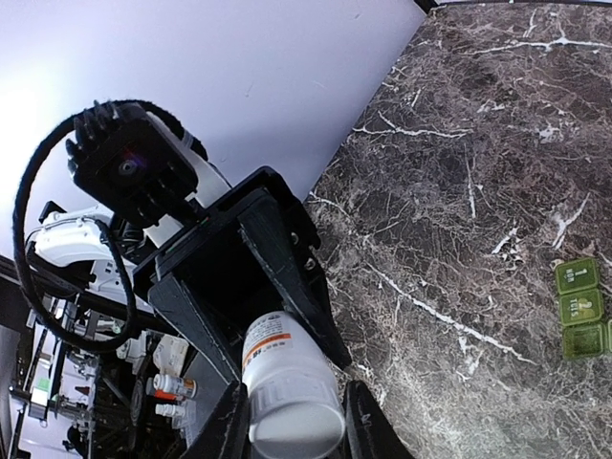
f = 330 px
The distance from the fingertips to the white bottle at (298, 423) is 1.3 cm.
